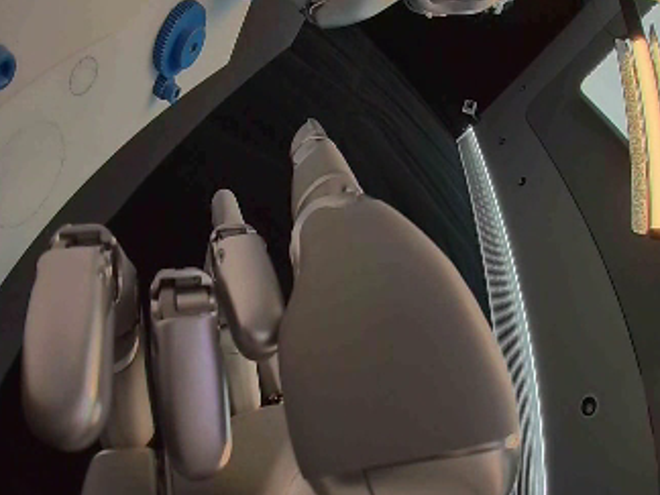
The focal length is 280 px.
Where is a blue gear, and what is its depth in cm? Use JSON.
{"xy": [180, 39], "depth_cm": 19.5}
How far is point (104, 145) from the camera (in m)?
0.199
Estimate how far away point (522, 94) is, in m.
2.057
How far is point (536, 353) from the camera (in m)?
1.096
